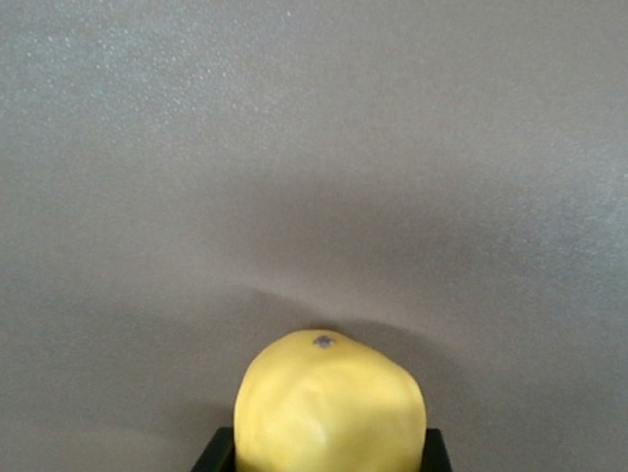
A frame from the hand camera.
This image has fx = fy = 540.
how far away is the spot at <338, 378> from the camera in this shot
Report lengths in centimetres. 13.5
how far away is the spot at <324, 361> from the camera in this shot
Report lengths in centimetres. 13.9
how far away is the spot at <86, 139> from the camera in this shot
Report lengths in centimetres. 16.4
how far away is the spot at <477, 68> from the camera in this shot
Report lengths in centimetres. 15.5
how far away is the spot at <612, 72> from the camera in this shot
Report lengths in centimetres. 15.3
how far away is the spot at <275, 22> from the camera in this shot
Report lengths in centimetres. 15.7
